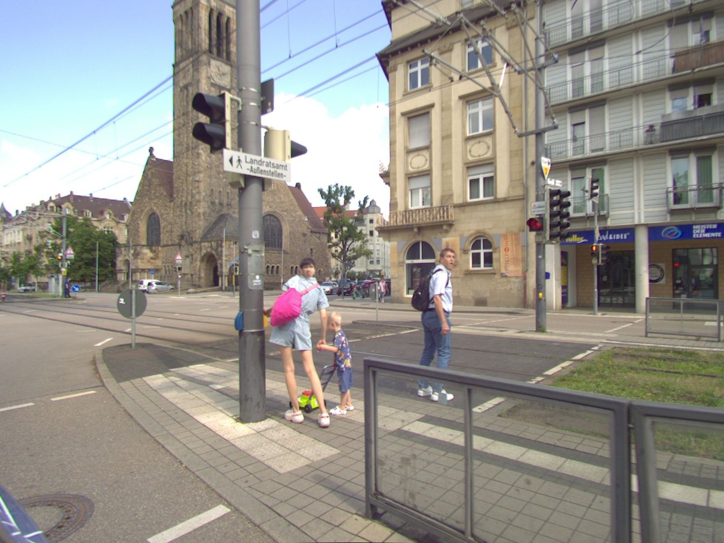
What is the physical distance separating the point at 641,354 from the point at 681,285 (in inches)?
721

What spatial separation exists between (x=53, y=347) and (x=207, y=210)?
5606cm

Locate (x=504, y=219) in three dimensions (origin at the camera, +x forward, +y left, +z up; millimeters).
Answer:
(23865, -7471, 2668)

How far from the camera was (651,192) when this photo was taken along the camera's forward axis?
20.1m

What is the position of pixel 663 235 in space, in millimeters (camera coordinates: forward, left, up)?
(20013, -13200, 1510)

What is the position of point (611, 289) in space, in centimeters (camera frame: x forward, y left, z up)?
(2491, -1362, -95)

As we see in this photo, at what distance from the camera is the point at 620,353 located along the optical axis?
8415mm

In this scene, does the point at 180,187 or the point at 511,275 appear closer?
the point at 511,275

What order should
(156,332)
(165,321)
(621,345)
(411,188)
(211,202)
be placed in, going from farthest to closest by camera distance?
(211,202)
(411,188)
(165,321)
(156,332)
(621,345)

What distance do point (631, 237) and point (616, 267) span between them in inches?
412

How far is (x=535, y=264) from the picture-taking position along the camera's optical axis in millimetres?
22899

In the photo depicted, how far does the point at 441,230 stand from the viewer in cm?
2615

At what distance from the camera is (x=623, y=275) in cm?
2981

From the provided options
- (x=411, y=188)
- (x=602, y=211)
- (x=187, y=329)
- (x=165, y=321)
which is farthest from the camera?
(x=411, y=188)

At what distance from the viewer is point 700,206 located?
1893 centimetres

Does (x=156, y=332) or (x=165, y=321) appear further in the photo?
(x=165, y=321)

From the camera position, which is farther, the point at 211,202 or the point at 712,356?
the point at 211,202

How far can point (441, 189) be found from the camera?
26290 mm

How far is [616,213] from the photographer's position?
68.5 ft

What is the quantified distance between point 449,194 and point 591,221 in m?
7.54

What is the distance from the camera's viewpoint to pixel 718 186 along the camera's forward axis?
720 inches

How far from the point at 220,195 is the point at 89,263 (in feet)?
90.2

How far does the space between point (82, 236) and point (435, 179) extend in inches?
2714
